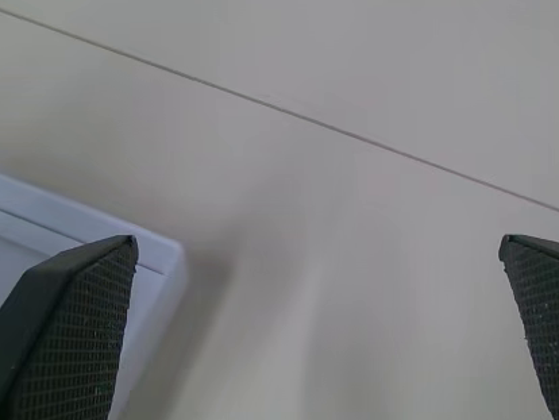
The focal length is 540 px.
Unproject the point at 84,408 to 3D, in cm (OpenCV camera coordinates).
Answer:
(-2.7, 2.7, 7.3)

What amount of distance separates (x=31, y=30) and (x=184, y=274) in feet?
0.55

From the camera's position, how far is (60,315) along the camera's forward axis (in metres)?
0.07

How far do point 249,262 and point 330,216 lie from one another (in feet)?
0.12

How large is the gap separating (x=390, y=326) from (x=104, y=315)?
0.12 meters

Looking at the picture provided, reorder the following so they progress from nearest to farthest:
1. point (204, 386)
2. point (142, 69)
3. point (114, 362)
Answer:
point (114, 362)
point (204, 386)
point (142, 69)

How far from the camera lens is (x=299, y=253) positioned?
0.20 metres

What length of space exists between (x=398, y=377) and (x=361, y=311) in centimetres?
2.6

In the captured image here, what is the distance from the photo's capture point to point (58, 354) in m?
0.07

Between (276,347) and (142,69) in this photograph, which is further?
(142,69)

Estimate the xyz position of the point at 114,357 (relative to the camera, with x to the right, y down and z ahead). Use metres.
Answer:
(-0.027, 0.024, 0.086)

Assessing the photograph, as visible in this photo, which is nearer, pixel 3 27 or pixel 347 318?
pixel 347 318

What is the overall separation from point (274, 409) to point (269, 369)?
0.042 feet

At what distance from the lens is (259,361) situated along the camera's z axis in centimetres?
17.1

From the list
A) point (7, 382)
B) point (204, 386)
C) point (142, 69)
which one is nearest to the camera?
point (7, 382)

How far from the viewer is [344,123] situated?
0.784 feet

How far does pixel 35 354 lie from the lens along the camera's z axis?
61mm

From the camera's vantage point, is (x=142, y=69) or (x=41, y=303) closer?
(x=41, y=303)

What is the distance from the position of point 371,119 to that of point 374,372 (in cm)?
11.8

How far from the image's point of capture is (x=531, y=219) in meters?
0.21

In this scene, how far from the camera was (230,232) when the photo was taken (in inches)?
7.85

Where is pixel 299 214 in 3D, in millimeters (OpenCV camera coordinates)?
(8, 2, 207)

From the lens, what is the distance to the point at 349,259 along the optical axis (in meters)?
0.20
